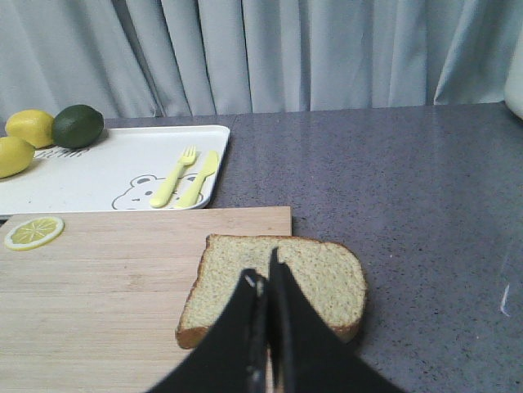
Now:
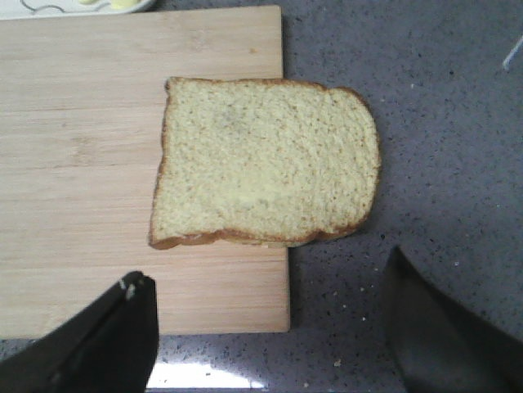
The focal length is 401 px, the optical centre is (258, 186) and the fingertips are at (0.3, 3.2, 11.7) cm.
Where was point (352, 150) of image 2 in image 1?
[344, 278]
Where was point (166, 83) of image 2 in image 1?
[207, 237]
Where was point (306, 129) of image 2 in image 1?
[307, 264]
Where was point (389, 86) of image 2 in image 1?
[373, 256]
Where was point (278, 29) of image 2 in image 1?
[288, 218]
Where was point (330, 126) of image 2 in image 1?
[326, 263]
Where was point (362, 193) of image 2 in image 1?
[353, 305]
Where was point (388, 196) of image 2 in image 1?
[381, 327]
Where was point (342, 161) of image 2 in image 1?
[336, 284]
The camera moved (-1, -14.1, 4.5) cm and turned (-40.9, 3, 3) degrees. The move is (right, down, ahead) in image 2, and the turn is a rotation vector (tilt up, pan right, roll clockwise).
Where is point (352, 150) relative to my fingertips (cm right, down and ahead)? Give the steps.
In image 1: (344, 278)
Lens distortion: small
Without the rotation = (344, 278) rotated by (40.9, -3, -3) degrees = (326, -31)
Parallax in y = -31 - 150 = -181 px
Pixels from centre = -31 - 186 = -217 px
Depth = (focal length · move down - pixels from centre · move ahead) / parallax = (401 · (-14.1) - (-217) · 4.5) / (-181) = (-5654.1 - (-976.5)) / (-181) = -4677.6 / (-181) = 25.8 cm
Right of the camera = (x - centre x) · depth / focal length = (352 - 258) · 25.8 / 401 = 6.0 cm
Down from the camera = (y - centre y) · depth / focal length = (150 - 186) · 25.8 / 401 = -2.3 cm
From the fingertips = (right, down, depth) - fingertips = (6.0, -2.3, 25.8) - (0.3, 3.2, 11.7) = (5.7, -5.5, 14.1) cm
Is that point where the fingertips would close? no
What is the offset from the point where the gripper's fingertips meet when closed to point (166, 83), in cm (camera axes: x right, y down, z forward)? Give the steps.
In image 1: (207, 237)
Lens distortion: small
Without the rotation = (207, 237) rotated by (40.9, -3, -3) degrees = (167, -78)
Parallax in y = -78 - 83 = -161 px
Pixels from centre = -78 - 186 = -264 px
Depth = (focal length · move down - pixels from centre · move ahead) / parallax = (401 · (-14.1) - (-264) · 4.5) / (-161) = (-5654.1 - (-1188)) / (-161) = -4466.1 / (-161) = 27.7 cm
Right of the camera = (x - centre x) · depth / focal length = (166 - 258) · 27.7 / 401 = -6.4 cm
Down from the camera = (y - centre y) · depth / focal length = (83 - 186) · 27.7 / 401 = -7.1 cm
From the fingertips = (right, down, depth) - fingertips = (-6.4, -7.1, 27.7) - (0.3, 3.2, 11.7) = (-6.7, -10.3, 16.0) cm
Is that point where the fingertips would close? no
